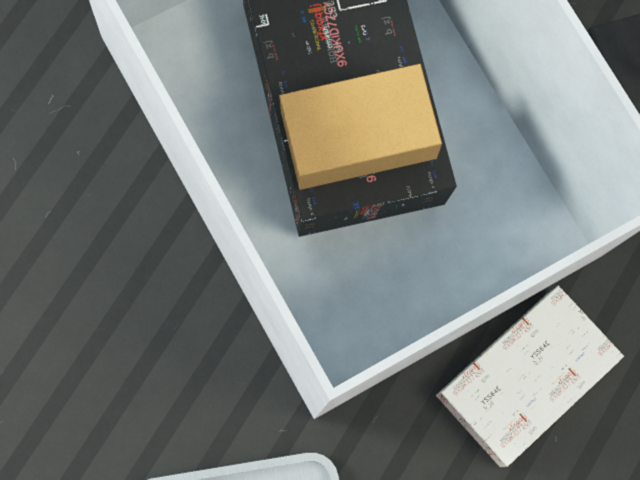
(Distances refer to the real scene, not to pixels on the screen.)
the spot at pixel (x=557, y=349) distance from the spot at pixel (x=15, y=21) ... 57.3 centimetres
range to the spot at pixel (x=419, y=299) ... 102.9 centimetres
the box near (x=529, y=376) range from camera ... 99.2 centimetres
the spot at pixel (x=242, y=235)/the spot at pixel (x=69, y=214) farther from lens ... The spot at pixel (x=69, y=214)
depth to the spot at pixel (x=490, y=183) ... 105.5 centimetres
viewer distance to the spot at pixel (x=15, y=21) ... 106.7 centimetres
